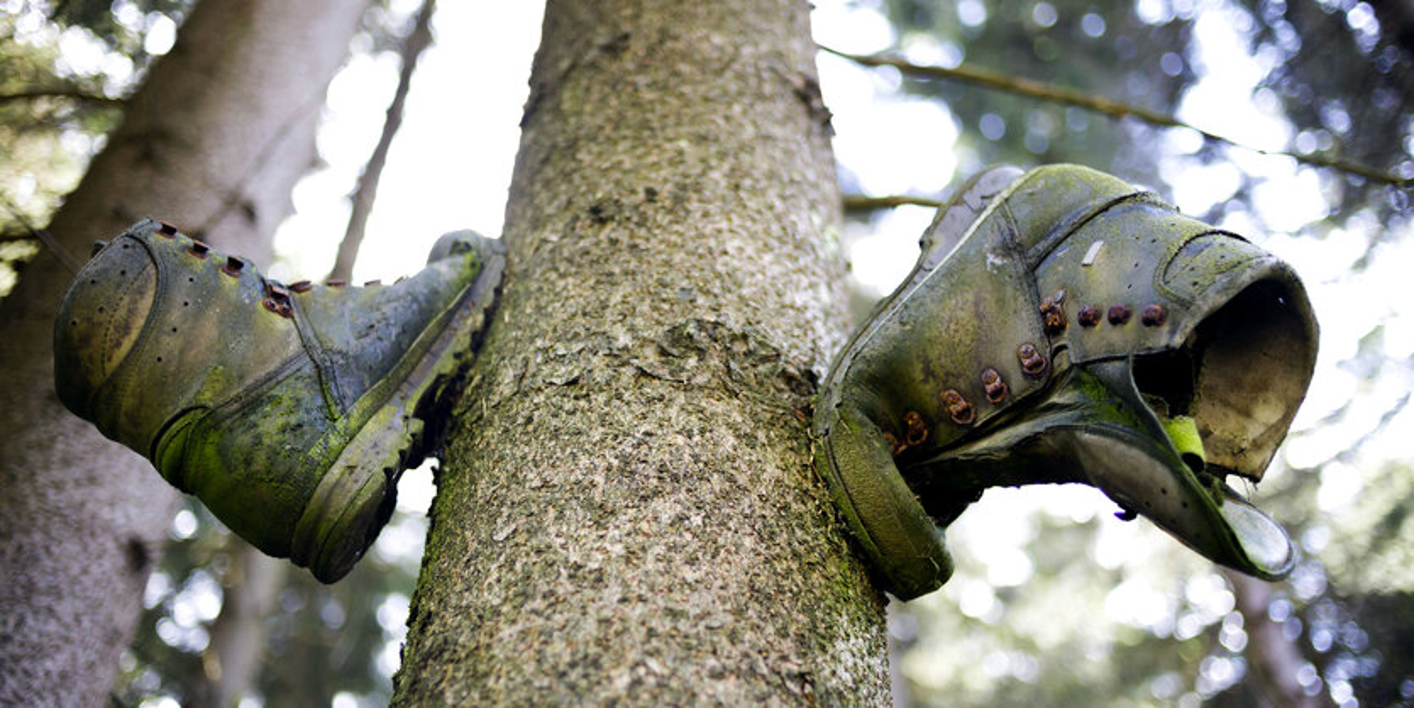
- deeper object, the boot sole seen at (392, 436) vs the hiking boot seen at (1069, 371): The boot sole.
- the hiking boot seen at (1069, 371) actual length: 0.28 m.
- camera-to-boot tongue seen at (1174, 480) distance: 0.51 m.
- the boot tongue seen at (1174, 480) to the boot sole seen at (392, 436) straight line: 0.45 m.
